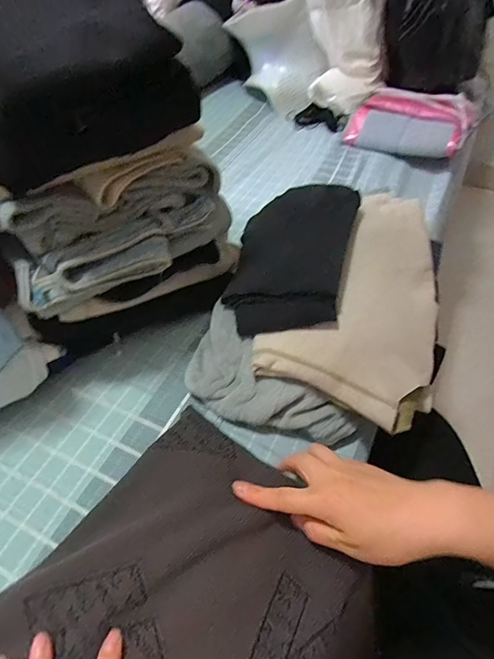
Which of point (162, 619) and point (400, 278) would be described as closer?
point (162, 619)

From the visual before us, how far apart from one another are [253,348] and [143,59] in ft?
1.020

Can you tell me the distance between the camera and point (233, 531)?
13.34 inches

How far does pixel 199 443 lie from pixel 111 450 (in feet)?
0.421

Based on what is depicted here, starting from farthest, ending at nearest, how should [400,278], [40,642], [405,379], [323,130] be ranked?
[323,130] → [400,278] → [405,379] → [40,642]

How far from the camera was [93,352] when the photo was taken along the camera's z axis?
52.3 cm

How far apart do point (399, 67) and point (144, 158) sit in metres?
0.890

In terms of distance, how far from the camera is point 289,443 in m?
0.453

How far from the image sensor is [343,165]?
862 mm

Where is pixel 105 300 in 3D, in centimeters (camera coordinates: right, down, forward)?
(-17.6, -3.6, 48.6)

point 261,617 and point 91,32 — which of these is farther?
point 91,32

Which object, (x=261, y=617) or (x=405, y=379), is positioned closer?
(x=261, y=617)

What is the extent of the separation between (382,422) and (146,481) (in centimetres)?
24.9

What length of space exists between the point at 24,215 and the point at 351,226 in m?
0.388

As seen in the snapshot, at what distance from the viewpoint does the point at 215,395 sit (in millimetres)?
459

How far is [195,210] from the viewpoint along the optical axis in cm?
48.9

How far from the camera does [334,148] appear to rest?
915 mm

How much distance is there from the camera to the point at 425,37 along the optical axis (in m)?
0.934

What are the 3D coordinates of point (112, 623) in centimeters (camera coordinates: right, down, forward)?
(-9.9, 21.7, 28.8)

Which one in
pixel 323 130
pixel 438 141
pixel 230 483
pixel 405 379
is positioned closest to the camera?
pixel 230 483

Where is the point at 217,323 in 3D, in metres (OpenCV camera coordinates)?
(-0.037, -0.007, 0.496)

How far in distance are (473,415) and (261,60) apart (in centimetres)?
115.6

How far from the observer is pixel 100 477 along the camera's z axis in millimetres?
416
